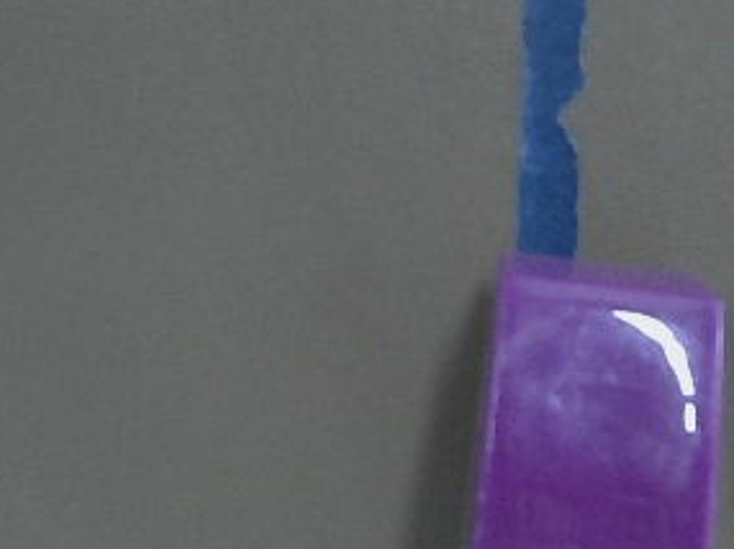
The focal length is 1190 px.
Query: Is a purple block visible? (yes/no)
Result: yes
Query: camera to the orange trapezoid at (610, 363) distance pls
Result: no orange trapezoid in view
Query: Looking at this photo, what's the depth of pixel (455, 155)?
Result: ~0.19 m
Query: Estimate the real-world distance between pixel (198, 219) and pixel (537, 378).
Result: ~0.06 m
